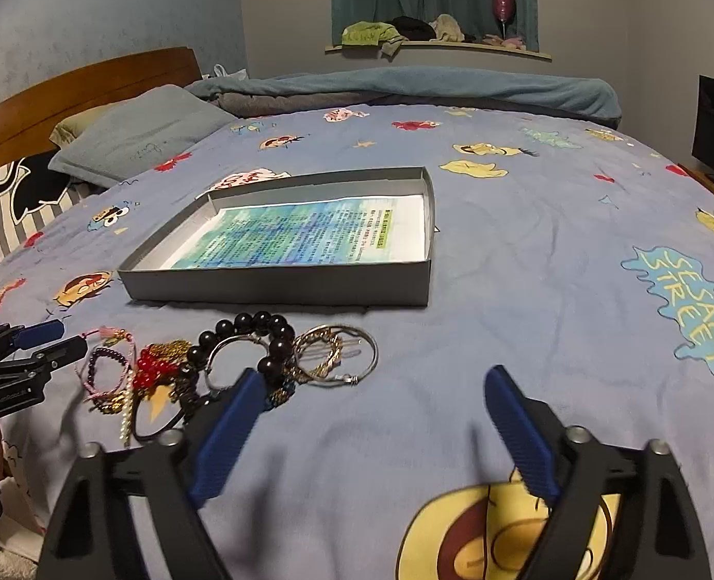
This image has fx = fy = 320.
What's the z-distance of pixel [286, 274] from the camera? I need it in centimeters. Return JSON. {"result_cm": 20.7}
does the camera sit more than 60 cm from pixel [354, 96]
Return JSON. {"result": true}
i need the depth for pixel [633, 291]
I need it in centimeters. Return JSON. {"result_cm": 18.2}
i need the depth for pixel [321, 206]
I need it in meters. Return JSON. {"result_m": 0.361}
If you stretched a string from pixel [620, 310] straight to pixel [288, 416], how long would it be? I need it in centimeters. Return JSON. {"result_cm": 23.5}
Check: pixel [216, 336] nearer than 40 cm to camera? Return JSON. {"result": true}
